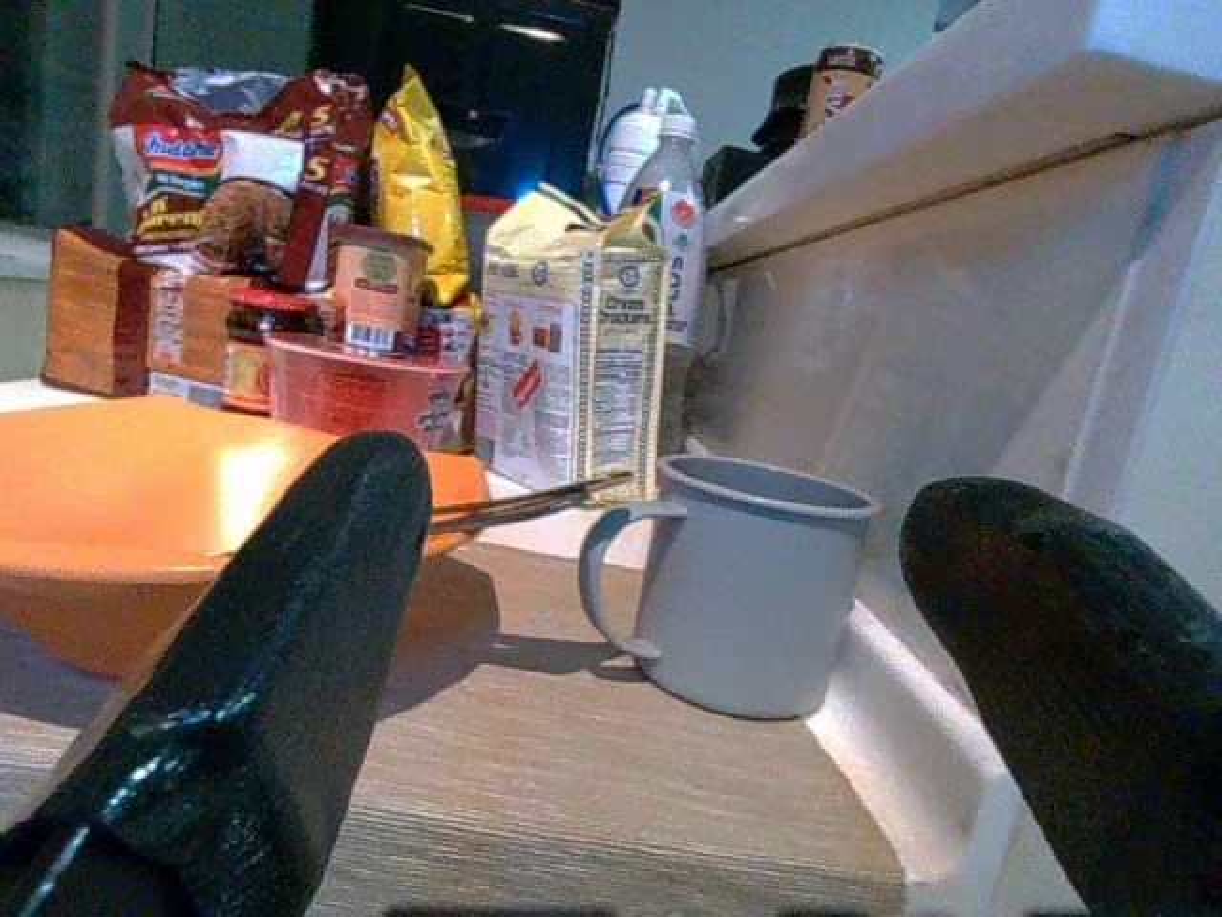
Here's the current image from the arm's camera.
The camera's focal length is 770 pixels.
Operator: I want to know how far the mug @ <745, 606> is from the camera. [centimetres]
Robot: 26.4 centimetres
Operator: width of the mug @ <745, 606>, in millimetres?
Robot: 98 millimetres
